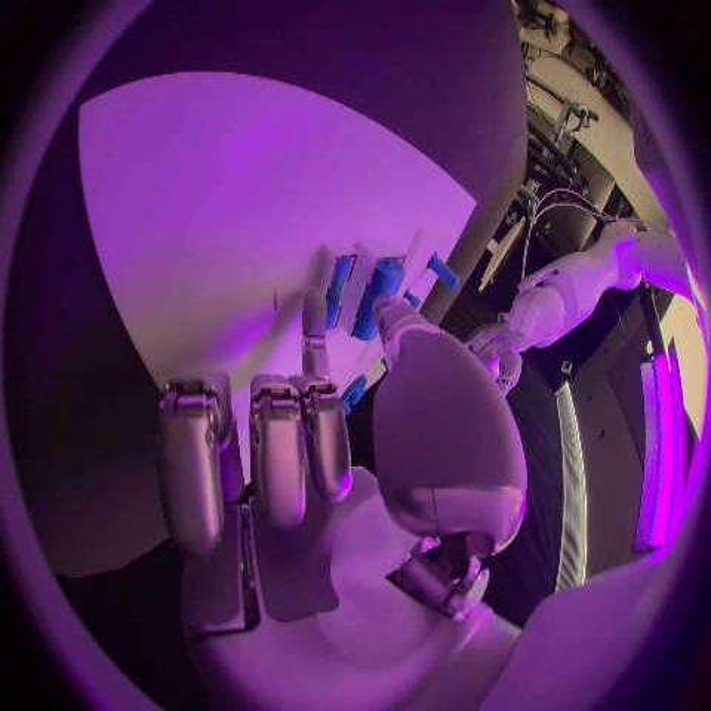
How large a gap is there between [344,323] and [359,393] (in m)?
0.21

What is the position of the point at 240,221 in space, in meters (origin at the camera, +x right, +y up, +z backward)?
(-0.050, 0.048, -0.074)

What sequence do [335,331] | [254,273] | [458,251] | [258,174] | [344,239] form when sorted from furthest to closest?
1. [458,251]
2. [335,331]
3. [344,239]
4. [254,273]
5. [258,174]

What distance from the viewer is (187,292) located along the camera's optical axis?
73mm

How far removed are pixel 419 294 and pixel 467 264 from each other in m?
0.28

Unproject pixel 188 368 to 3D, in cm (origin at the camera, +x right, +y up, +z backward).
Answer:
(-9.7, -0.7, -9.5)

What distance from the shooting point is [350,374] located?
307mm

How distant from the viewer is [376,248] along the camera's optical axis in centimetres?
15.6

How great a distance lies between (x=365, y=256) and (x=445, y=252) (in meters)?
0.21

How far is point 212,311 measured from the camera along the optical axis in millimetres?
89

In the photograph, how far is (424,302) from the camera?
0.37m

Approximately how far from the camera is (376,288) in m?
0.14

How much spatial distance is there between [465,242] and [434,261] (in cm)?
17.2

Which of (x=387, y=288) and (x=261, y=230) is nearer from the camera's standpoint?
(x=261, y=230)

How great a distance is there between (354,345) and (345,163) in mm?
175

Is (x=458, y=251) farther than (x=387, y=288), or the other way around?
(x=458, y=251)

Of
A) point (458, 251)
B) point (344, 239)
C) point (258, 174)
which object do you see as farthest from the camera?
point (458, 251)

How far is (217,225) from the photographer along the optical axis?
0.220ft

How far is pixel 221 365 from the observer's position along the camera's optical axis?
11.4cm

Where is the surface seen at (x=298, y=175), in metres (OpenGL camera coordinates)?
(-0.025, 0.068, -0.079)

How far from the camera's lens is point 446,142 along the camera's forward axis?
0.12 meters

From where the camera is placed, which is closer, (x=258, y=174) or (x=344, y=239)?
(x=258, y=174)

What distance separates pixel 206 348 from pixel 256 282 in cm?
4.4
